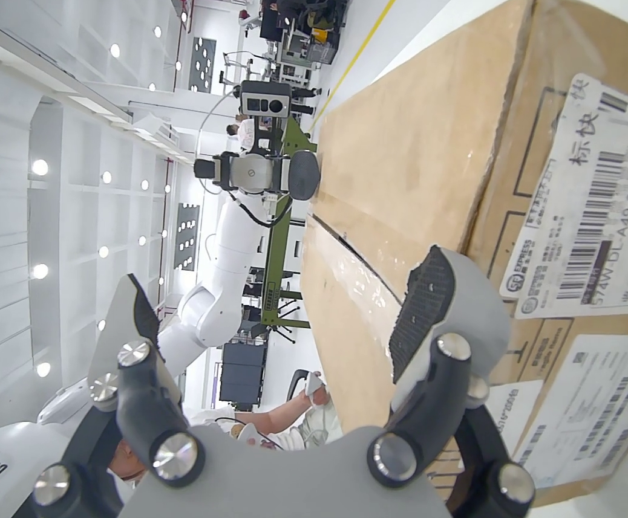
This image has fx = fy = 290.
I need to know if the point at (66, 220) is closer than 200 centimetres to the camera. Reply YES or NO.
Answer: NO
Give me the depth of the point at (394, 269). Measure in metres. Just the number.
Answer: 0.148
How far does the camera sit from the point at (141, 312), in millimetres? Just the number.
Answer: 94
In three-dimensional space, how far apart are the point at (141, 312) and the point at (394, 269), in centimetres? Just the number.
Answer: 11.3
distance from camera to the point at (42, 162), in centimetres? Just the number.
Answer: 375.2
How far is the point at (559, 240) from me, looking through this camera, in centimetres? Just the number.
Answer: 10.0
